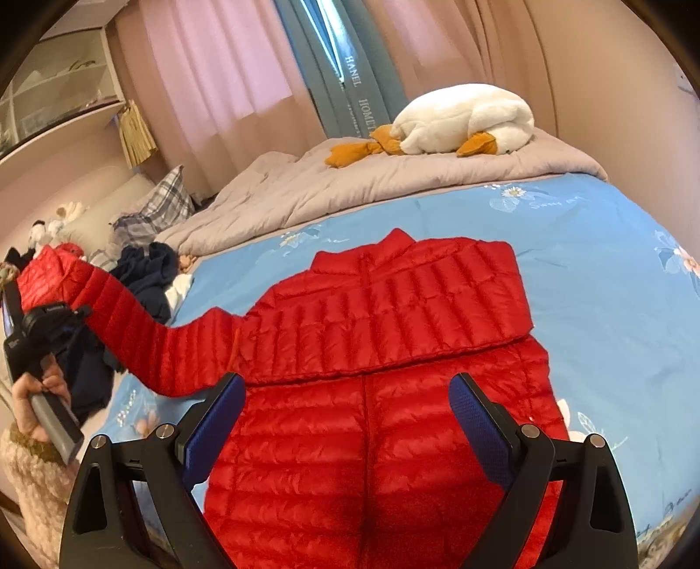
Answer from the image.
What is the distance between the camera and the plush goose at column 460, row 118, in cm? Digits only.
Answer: 59.6
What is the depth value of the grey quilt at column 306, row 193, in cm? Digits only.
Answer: 74.4
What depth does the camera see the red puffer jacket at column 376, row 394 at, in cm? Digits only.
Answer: 26.7
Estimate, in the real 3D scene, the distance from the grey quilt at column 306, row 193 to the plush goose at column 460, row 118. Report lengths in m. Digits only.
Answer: 0.508
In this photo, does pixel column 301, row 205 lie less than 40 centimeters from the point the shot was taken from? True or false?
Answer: False.
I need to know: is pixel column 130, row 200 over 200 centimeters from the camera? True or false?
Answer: False.
